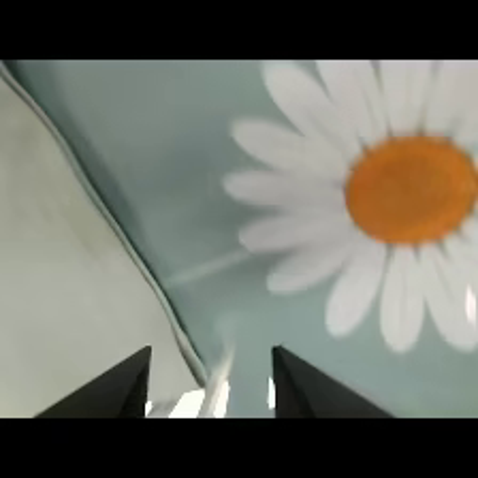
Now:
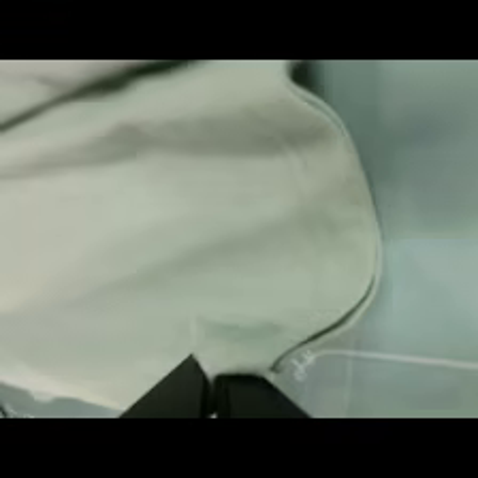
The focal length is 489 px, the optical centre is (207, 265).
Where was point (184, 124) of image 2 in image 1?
out of view
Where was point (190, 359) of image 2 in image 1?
on the gripper
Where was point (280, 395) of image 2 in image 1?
on the gripper
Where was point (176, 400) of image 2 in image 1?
on the gripper
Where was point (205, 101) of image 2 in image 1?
out of view
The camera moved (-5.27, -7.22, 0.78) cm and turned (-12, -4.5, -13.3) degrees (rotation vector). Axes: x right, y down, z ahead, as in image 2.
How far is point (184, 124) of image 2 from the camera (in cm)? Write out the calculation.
In image 1: out of view, so can't triangulate
Depth by eye ≈ 18.7 cm
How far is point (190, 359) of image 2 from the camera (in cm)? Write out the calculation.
In image 1: it moves with the camera, so can't triangulate
Depth by eye ≈ 17.8 cm
